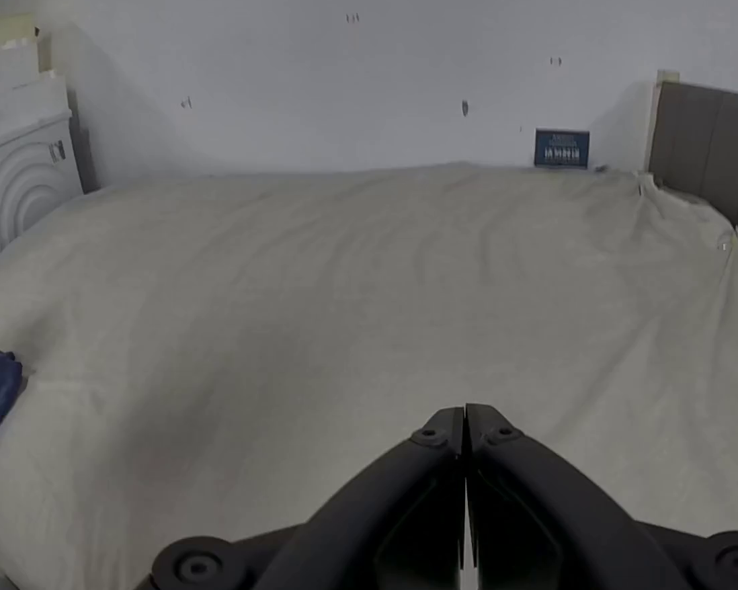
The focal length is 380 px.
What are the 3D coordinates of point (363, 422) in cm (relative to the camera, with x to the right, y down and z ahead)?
(-1.0, 12.5, 37.1)

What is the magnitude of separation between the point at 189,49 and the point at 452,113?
3.113 ft

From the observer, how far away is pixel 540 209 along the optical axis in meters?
0.712

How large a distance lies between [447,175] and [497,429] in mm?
971

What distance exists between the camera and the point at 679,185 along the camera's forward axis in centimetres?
69.5

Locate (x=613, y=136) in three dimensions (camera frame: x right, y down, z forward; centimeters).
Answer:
(74.1, -49.1, 93.8)

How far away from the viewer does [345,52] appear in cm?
99.6

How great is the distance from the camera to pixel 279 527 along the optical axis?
0.949 feet

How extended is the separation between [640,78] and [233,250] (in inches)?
47.44

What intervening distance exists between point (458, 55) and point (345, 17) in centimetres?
36.5

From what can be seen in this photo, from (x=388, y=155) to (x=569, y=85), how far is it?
0.606 meters

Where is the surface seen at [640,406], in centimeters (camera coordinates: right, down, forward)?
(26.1, 12.4, 30.7)

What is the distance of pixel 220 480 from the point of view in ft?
1.080

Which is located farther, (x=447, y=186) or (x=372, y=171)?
(x=372, y=171)

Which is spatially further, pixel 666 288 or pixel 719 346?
pixel 666 288

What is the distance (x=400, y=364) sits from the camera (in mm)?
426

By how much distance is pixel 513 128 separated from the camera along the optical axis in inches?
39.82

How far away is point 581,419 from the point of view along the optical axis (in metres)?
0.320

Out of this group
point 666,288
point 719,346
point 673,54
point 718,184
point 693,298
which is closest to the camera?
point 719,346

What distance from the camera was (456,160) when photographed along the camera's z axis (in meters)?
1.107

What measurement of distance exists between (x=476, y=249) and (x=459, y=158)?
60.9 centimetres

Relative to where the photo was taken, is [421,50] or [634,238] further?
[421,50]

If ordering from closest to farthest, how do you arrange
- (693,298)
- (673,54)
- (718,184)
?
1. (693,298)
2. (718,184)
3. (673,54)
